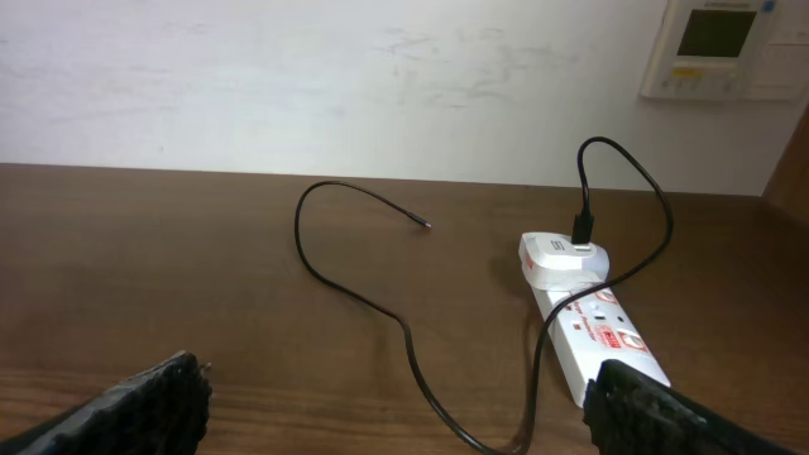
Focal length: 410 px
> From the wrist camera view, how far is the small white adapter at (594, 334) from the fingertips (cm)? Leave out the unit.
27.5
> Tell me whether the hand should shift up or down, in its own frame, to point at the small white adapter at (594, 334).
down
